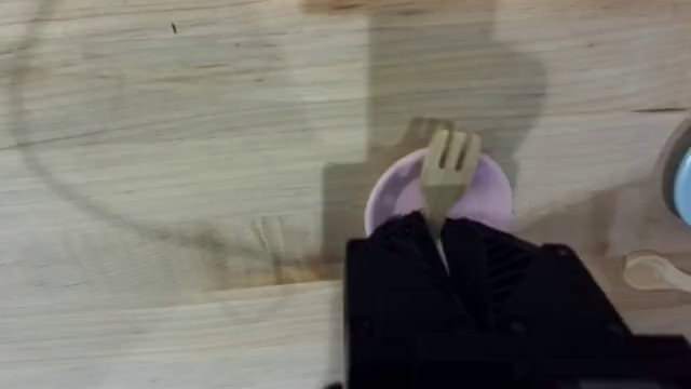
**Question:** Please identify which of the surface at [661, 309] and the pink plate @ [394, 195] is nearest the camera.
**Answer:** pink plate @ [394, 195]

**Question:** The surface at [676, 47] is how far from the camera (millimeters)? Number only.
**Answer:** 194

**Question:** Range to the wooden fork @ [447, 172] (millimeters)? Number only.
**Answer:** 199

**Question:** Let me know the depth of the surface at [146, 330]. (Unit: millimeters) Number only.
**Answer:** 238

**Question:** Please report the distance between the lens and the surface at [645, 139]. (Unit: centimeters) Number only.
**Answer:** 21.3

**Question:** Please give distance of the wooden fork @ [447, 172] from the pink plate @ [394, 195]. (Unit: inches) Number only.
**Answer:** 1.1

